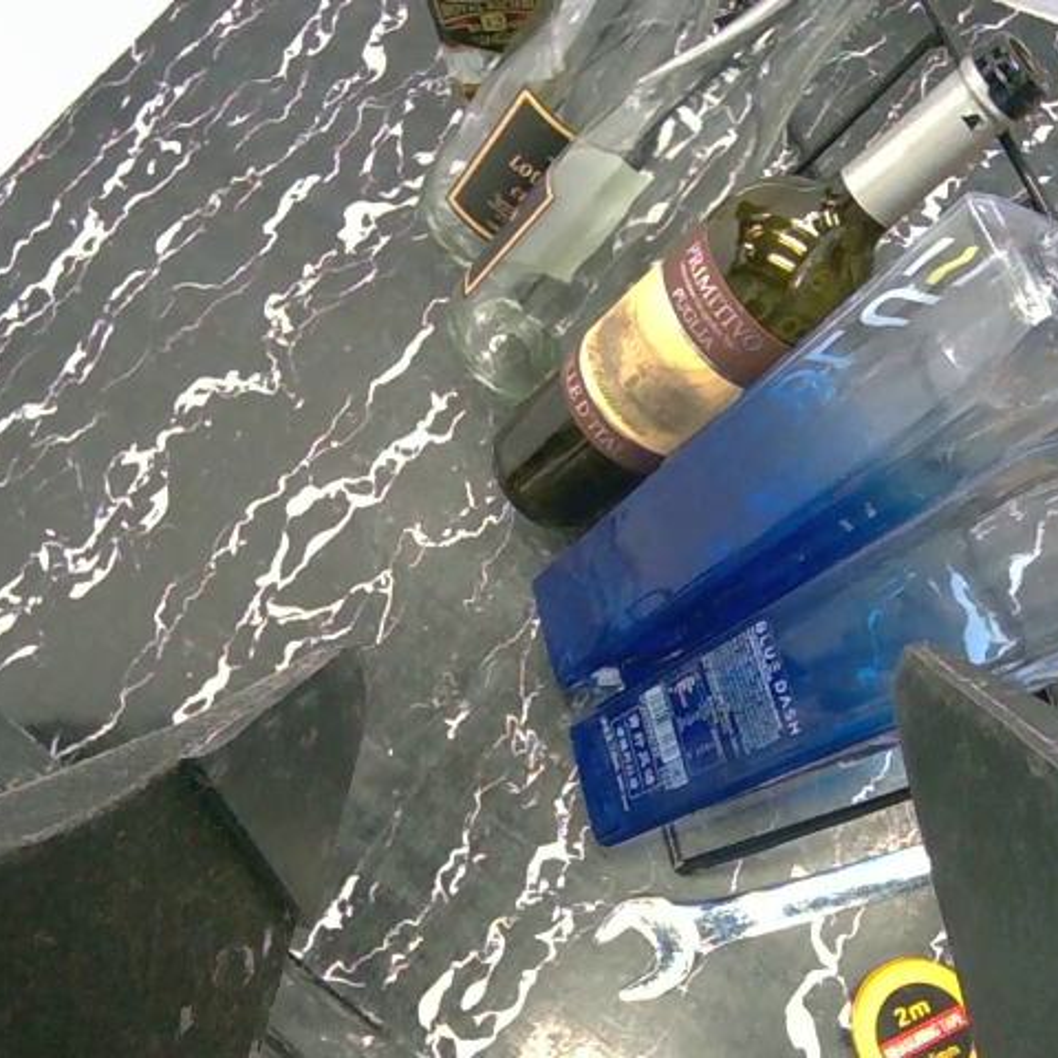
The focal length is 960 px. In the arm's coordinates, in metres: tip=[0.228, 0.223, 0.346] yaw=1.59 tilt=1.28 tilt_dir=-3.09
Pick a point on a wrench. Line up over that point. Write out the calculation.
Wrench: pixel (695, 926)
Where the gripper would land: (714, 849)
Offset right in the image ≈ -0.010 m
Offset up in the image ≈ -0.034 m
Image right, in the arm's axes = (cos(yaw), sin(yaw)) = (cos(1.59), sin(1.59)) = (-0.019, 1.000)
Image up, in the arm's axes = (-sin(yaw), cos(yaw)) = (-1.000, -0.019)
Move = offset right × image right + offset up × image up = -0.010 × (-0.019, 1.000) + (-0.034) × (-1.000, -0.019) = (0.034, -0.009) m
Target = tip + move = (0.228, 0.223) + (0.034, -0.009) = (0.262, 0.214) m
Distance to move = √(0.034² + (-0.009)²) = 0.035 m
Lined up before moving (within 0.02 m)? 0.035 ≥ 0.02, so no
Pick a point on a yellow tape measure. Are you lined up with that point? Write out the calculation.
Yellow tape measure: pixel (909, 1001)
Where the gripper would land: (714, 849)
Offset right in the image ≈ 0.081 m
Offset up in the image ≈ -0.066 m
Image right, in the arm's axes = (cos(yaw), sin(yaw)) = (cos(1.59), sin(1.59)) = (-0.019, 1.000)
Image up, in the arm's axes = (-sin(yaw), cos(yaw)) = (-1.000, -0.019)
Move = offset right × image right + offset up × image up = 0.081 × (-0.019, 1.000) + (-0.066) × (-1.000, -0.019) = (0.064, 0.082) m
Target = tip + move = (0.228, 0.223) + (0.064, 0.082) = (0.292, 0.305) m
Distance to move = √(0.064² + 0.082²) = 0.104 m
Lined up (within 0.02 m)? 0.104 ≥ 0.02, so no
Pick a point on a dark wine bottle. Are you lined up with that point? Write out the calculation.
Dark wine bottle: pixel (765, 270)
Where the gripper would land: (714, 849)
Offset right in the image ≈ 0.036 m
Offset up in the image ≈ 0.200 m
Image right, in the arm's axes = (cos(yaw), sin(yaw)) = (cos(1.59), sin(1.59)) = (-0.019, 1.000)
Image up, in the arm's axes = (-sin(yaw), cos(yaw)) = (-1.000, -0.019)
Move = offset right × image right + offset up × image up = 0.036 × (-0.019, 1.000) + 0.200 × (-1.000, -0.019) = (-0.201, 0.032) m
Target = tip + move = (0.228, 0.223) + (-0.201, 0.032) = (0.027, 0.255) m
Distance to move = √((-0.201)² + 0.032²) = 0.204 m
Lined up (within 0.02 m)? 0.204 ≥ 0.02, so no
